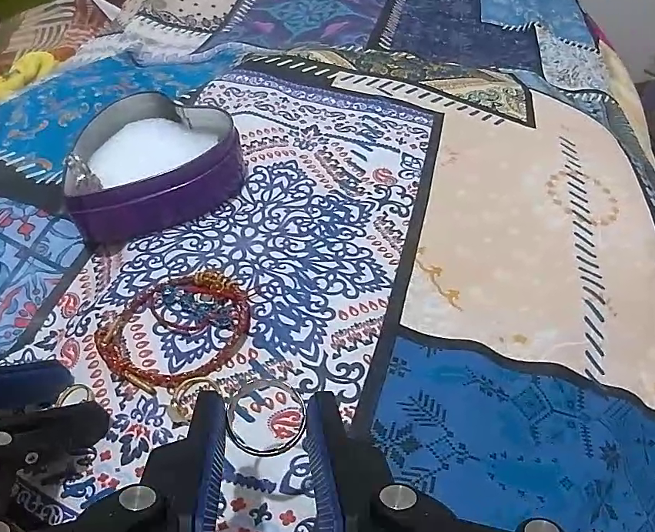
(1) Which is more close to camera, the surface at <326, 473> or the surface at <591, 119>?
Solution: surface at <326, 473>
(2) Which has more distance from the camera: the surface at <243, 524> or the surface at <48, 86>?
Solution: surface at <48, 86>
(3) I'd like to know which is nearer the camera: the surface at <511, 448> or the surface at <428, 177>.
Solution: surface at <511, 448>
(4) Check whether the distance from the camera to the surface at <599, 105> is below 100 centimetres. Reply YES or NO.
Solution: YES
